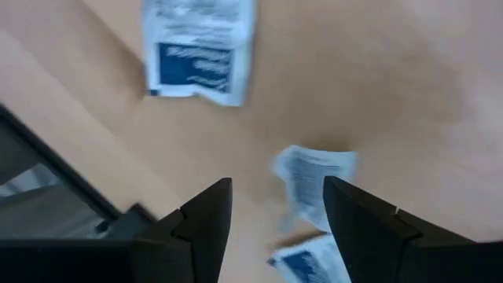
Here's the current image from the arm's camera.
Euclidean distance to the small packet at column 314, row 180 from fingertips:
23mm
